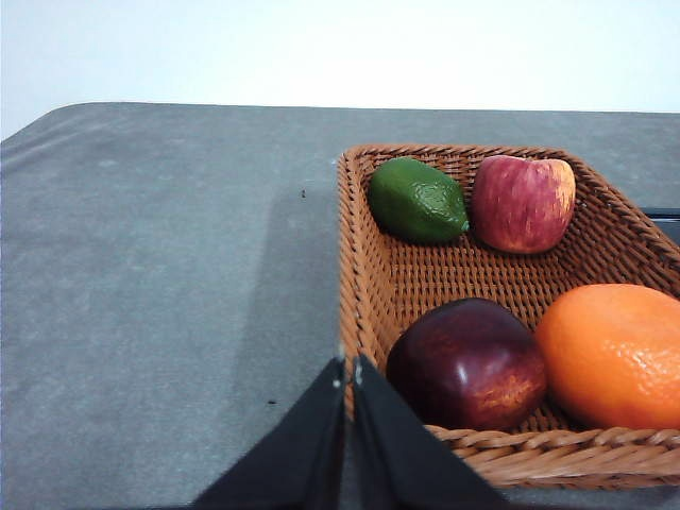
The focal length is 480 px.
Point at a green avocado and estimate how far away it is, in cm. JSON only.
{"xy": [417, 204], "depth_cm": 34.4}
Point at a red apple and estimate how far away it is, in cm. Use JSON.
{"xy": [523, 197], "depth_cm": 32.4}
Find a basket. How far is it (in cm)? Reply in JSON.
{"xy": [393, 281], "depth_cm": 33.1}
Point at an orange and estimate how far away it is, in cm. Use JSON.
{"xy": [608, 337], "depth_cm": 20.9}
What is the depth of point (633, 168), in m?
0.544
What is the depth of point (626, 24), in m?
0.655
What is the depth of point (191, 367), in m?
0.278
